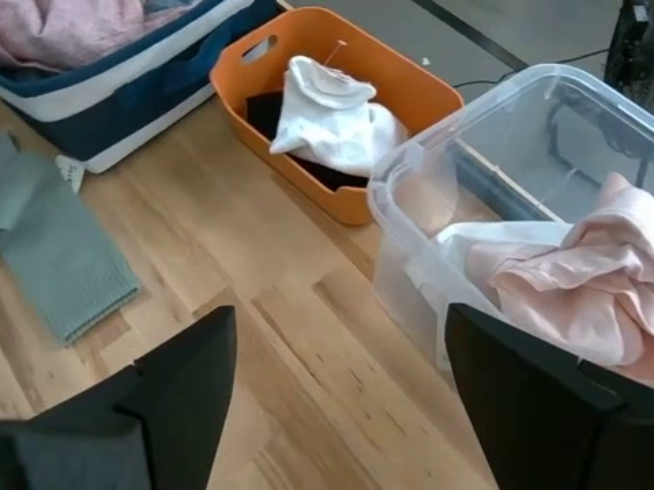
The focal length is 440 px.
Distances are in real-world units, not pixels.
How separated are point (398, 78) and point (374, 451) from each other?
321mm

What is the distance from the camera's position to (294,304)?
0.37m

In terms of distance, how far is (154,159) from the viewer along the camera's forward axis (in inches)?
16.94

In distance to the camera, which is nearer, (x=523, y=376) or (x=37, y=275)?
(x=523, y=376)

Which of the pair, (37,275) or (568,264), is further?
(37,275)

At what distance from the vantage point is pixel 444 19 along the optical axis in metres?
1.91

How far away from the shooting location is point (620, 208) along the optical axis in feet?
0.78

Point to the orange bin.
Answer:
(435, 89)

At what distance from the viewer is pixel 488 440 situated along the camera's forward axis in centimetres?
8.8

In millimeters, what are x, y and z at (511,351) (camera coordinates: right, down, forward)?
(32, 19, 79)

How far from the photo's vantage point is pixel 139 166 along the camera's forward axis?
1.396 ft

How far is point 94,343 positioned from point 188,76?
0.790 feet

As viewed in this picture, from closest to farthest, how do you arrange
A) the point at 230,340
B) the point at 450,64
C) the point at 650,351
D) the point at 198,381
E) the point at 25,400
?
the point at 198,381, the point at 230,340, the point at 650,351, the point at 25,400, the point at 450,64

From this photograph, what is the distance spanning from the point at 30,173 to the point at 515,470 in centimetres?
43.6

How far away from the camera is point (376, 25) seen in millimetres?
1864

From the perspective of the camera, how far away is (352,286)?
37.9 centimetres

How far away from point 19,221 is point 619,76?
5.241 ft

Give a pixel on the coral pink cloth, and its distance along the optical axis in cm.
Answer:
(600, 278), 22.3 cm

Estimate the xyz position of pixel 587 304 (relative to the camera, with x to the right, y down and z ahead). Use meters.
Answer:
(0.127, 0.029, 0.220)
